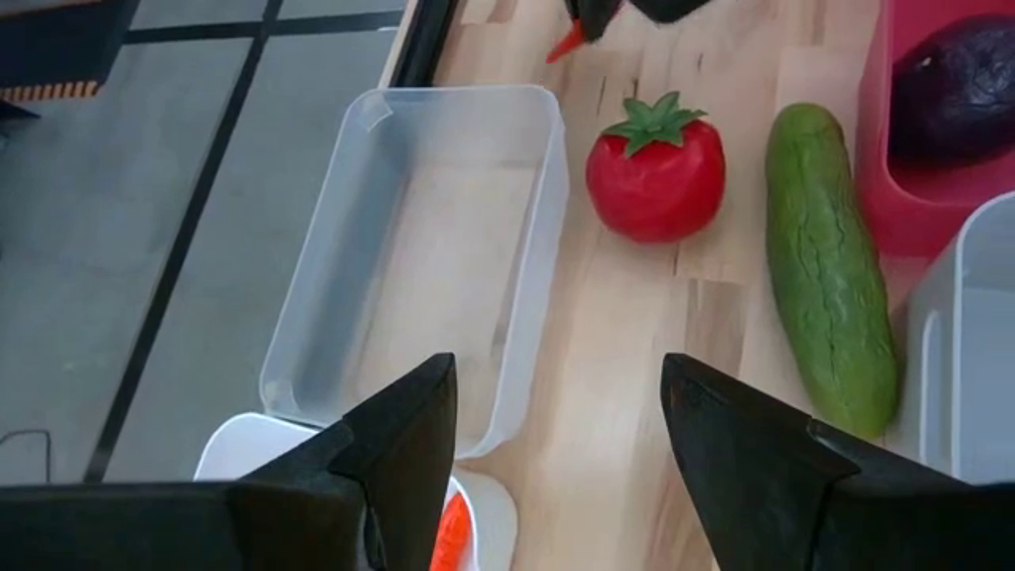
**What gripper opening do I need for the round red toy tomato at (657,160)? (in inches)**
2.5 in

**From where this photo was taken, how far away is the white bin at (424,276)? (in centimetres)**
32.3 cm

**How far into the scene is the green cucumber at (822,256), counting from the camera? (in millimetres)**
220 mm

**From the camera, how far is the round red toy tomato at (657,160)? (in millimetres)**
232 mm

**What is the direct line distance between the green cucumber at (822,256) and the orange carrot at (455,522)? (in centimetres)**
21.0 cm

